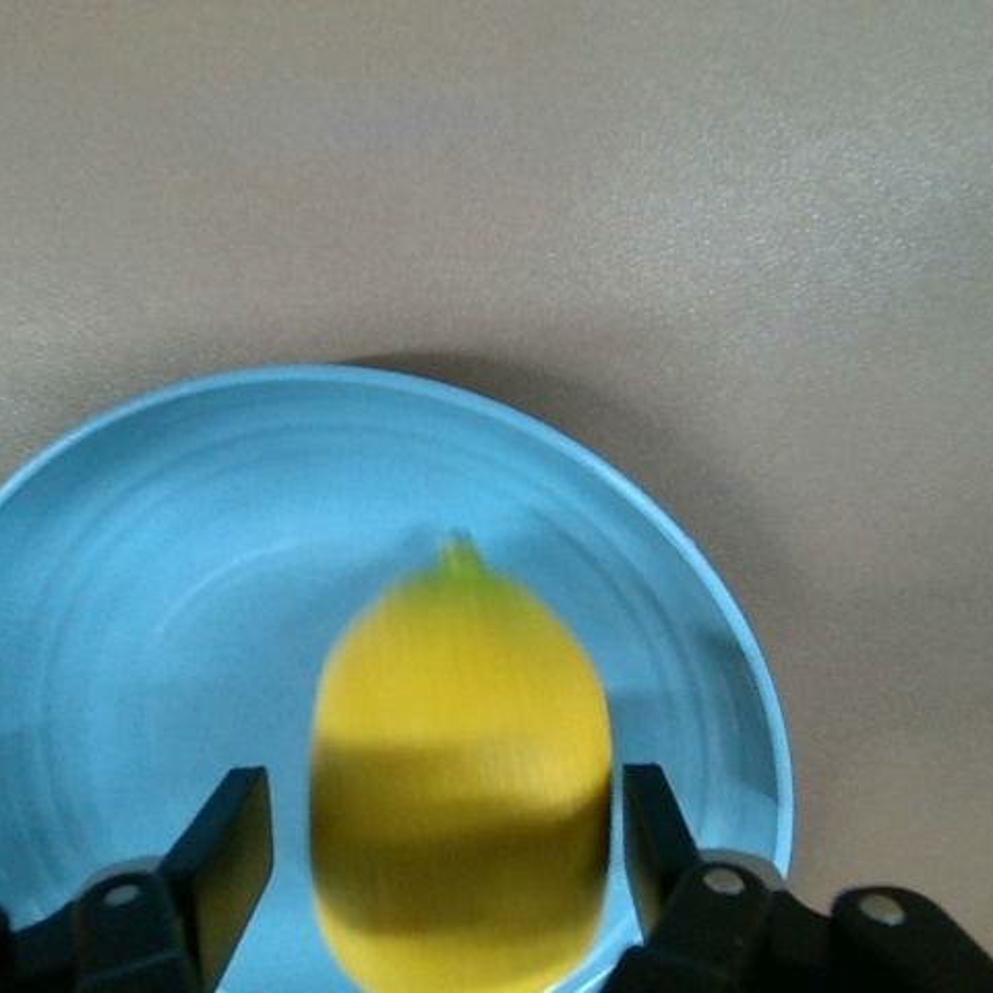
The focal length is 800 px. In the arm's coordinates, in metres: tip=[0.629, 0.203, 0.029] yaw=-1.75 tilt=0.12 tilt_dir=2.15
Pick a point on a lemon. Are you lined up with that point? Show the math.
Lemon: pixel (458, 778)
Spot straight below the gripper: (446, 791)
Gap right in the picture ~ 0.006 m
Gap up in the picture ~ 0.017 m
Picture right, in the arm's axes = (cos(yaw), sin(yaw)) = (cos(-1.75), sin(-1.75)) = (-0.178, -0.984)
Picture up, in the arm's axes = (-sin(yaw), cos(yaw)) = (0.984, -0.178)
Move = gap right * picture right + gap up * picture up = 0.006 * (-0.178, -0.984) + 0.017 * (0.984, -0.178) = (0.016, -0.009) m
New position = tip + move = (0.629, 0.203) + (0.016, -0.009) = (0.645, 0.194) m
Length of the move = sqrt(0.016**2 + (-0.009)**2) = 0.018 m
Lined up (within 0.02 m)? 0.018 < 0.02, so yes
